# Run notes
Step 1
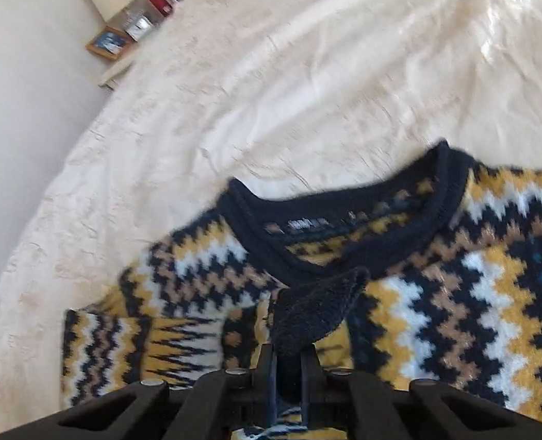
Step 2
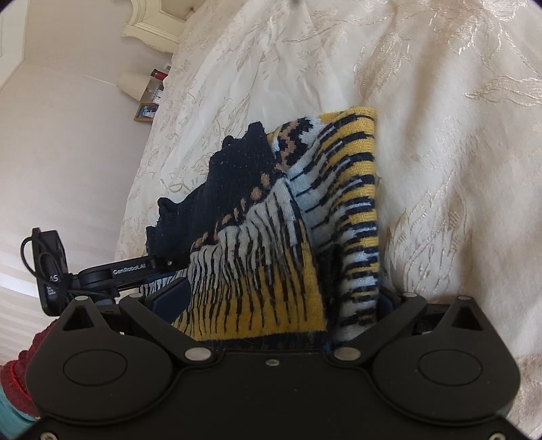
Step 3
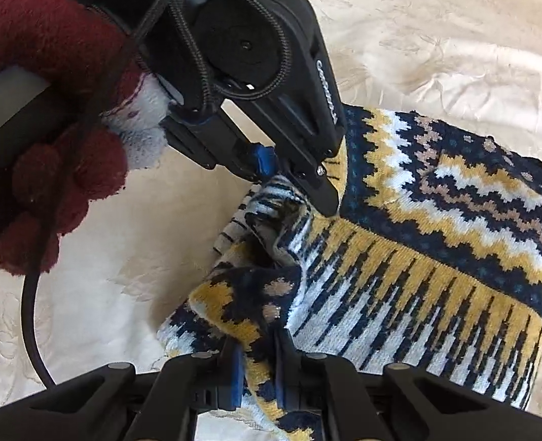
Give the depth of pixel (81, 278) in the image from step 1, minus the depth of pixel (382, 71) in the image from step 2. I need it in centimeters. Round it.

31

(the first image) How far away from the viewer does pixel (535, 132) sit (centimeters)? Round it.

22

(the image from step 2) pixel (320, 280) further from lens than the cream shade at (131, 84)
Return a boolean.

false

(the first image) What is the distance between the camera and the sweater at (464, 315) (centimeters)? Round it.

18

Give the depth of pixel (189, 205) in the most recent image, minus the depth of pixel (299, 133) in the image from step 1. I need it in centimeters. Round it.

-7

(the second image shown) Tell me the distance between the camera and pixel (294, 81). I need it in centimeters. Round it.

19

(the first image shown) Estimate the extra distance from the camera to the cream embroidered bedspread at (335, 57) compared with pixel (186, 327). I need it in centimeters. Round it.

11

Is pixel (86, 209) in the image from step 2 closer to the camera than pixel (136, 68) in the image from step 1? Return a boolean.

false

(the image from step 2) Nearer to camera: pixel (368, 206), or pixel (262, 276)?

pixel (368, 206)

